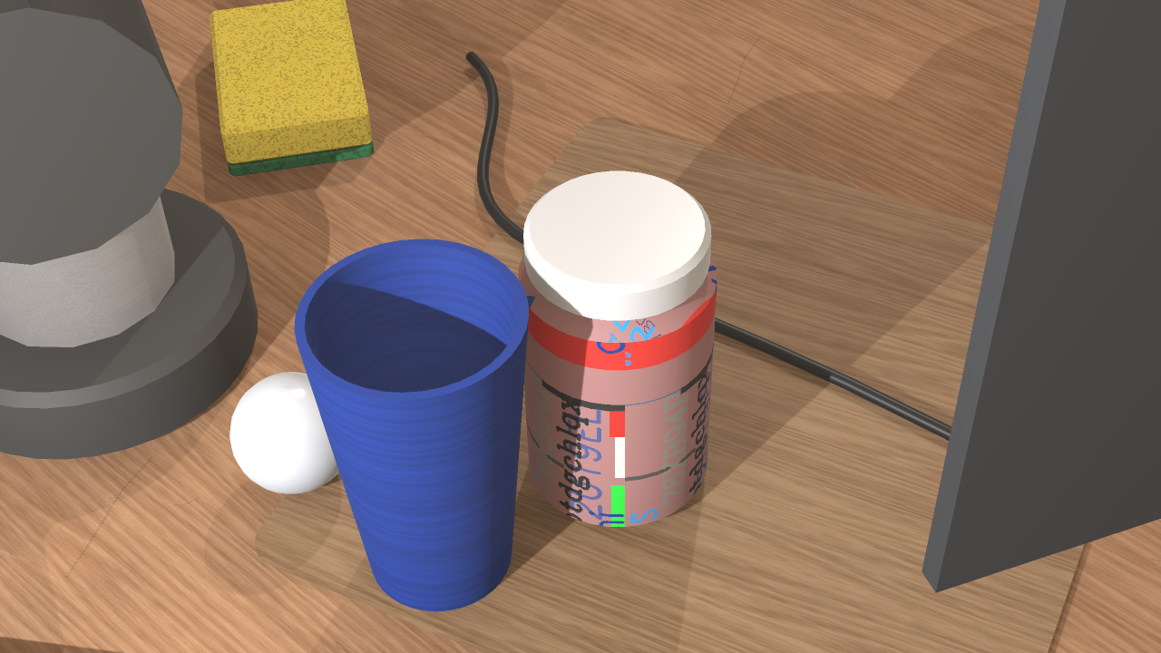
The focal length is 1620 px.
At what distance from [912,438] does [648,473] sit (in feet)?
0.366

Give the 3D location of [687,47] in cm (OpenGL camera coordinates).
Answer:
(5.2, 13.4, -78.0)

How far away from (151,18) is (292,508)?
338 mm

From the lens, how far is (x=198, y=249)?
2.051ft

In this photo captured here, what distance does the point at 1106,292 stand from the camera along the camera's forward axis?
391 millimetres

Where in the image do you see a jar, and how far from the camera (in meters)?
(619, 346), 0.497 meters

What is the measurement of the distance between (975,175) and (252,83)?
1.052 feet

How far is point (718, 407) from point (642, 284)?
13.1 centimetres

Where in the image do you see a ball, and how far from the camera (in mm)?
(282, 435), 549 mm

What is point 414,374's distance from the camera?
533mm

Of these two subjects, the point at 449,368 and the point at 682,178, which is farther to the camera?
the point at 682,178

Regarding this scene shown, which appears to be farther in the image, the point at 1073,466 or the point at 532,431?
the point at 532,431

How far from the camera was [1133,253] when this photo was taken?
0.384 meters

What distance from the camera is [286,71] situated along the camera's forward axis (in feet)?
2.386

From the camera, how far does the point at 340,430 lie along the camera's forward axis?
47.8cm

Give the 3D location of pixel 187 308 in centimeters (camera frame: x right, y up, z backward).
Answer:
(-14.6, 0.7, -60.1)

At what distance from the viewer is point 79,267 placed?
0.566m

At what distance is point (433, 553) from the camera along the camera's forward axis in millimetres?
513

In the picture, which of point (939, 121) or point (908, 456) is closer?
point (908, 456)
